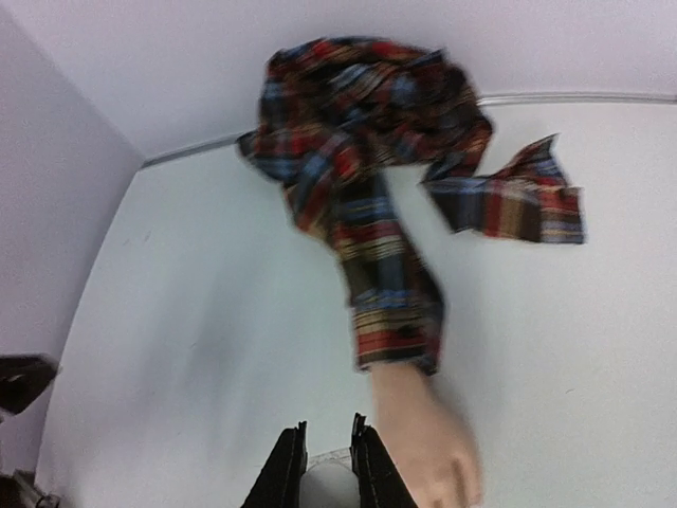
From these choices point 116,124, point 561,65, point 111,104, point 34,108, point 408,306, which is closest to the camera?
point 408,306

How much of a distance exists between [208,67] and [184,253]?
1.038 ft

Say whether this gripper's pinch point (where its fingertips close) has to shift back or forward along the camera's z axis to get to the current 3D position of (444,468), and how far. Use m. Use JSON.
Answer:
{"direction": "forward", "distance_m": 0.166}

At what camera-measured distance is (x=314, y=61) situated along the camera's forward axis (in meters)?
0.467

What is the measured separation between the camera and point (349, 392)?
13.92 inches

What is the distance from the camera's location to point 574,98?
0.440 m

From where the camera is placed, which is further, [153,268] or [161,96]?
[161,96]

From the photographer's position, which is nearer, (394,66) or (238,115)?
(394,66)

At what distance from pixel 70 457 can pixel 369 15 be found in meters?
0.812

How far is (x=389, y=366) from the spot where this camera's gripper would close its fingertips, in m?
0.227

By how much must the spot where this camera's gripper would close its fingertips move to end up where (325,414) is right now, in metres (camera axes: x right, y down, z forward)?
(-0.008, 0.112, 0.256)

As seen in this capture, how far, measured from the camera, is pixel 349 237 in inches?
15.15

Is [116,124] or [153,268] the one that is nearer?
[153,268]

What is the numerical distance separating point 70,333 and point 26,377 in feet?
1.736

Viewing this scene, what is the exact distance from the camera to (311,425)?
13.68 inches

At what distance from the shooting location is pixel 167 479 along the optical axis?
1.186 feet

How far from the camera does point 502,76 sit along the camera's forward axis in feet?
1.537

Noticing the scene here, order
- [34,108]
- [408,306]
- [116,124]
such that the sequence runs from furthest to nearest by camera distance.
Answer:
1. [116,124]
2. [34,108]
3. [408,306]

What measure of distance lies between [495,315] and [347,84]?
1.072 ft

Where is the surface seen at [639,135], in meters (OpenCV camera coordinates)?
(0.432, -0.166, 0.363)

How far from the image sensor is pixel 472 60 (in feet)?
1.505

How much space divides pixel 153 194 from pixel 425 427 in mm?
638

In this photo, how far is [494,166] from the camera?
427mm

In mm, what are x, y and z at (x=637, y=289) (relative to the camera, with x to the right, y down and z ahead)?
(323, 37, 289)

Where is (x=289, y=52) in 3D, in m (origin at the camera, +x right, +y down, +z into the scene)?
(-0.059, -0.291, 0.467)

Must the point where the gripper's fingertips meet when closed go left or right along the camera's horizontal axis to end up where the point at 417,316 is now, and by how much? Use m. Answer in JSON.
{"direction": "right", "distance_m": 0.077}

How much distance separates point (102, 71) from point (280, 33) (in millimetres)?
381
